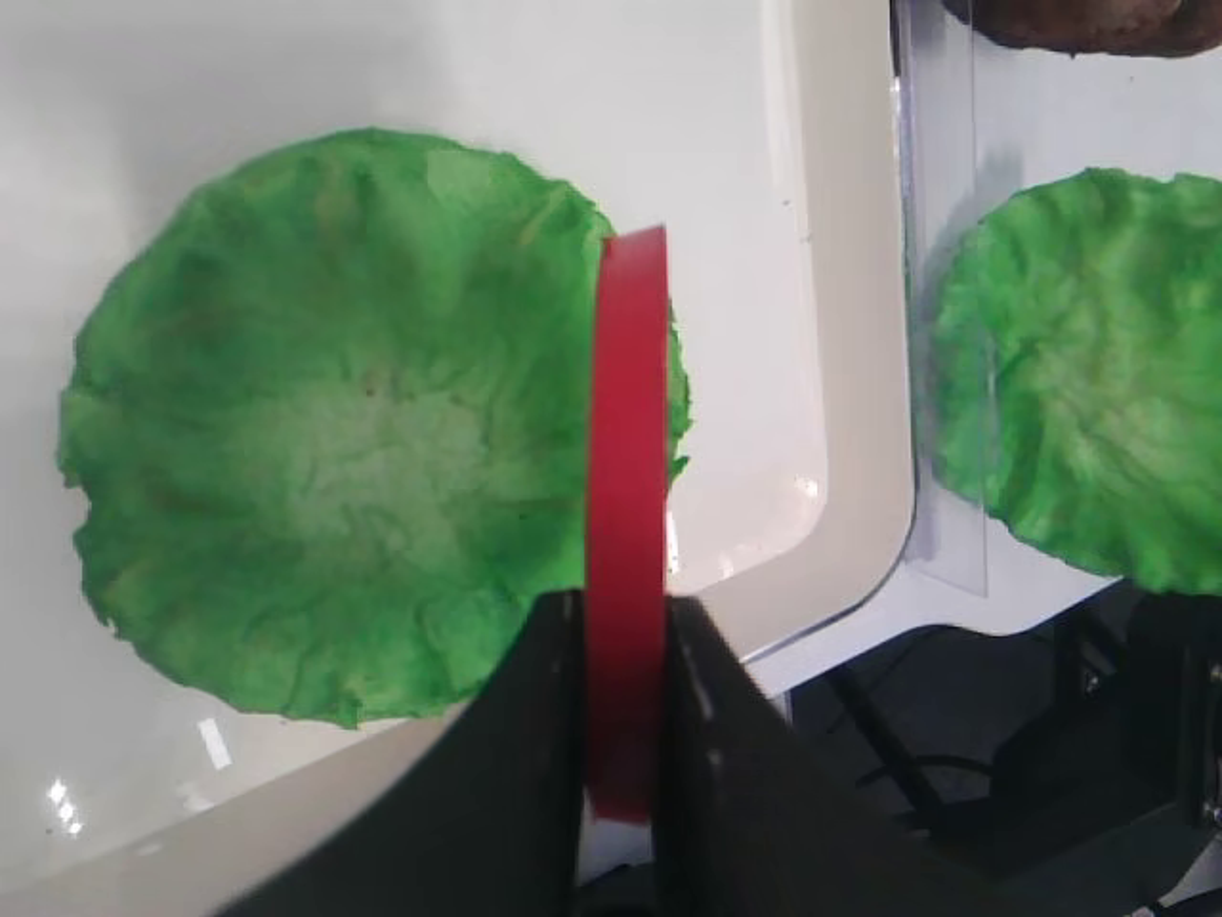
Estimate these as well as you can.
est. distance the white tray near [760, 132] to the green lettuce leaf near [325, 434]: 5 in.
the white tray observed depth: 9 in.
